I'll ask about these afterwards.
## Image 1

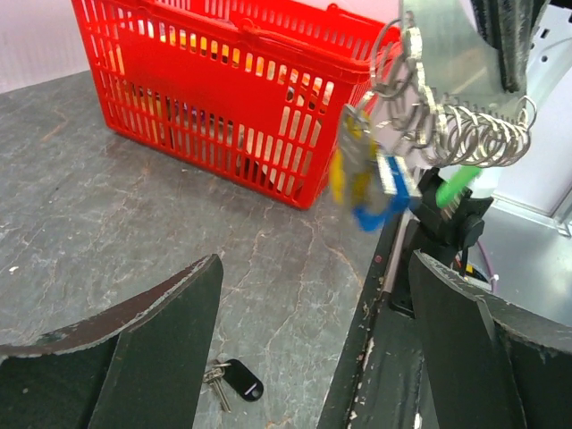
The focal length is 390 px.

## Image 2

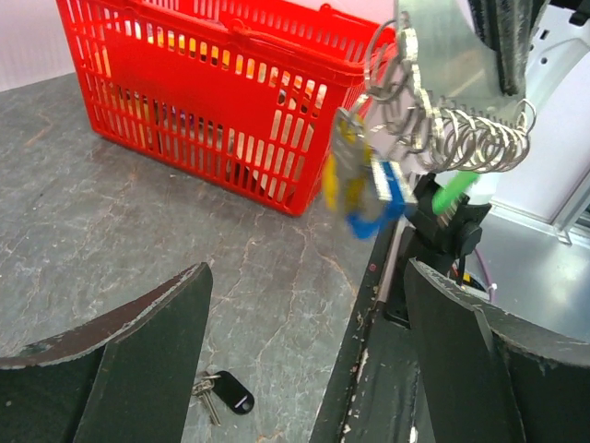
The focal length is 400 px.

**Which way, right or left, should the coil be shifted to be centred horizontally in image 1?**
left

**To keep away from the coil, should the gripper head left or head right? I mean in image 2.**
left

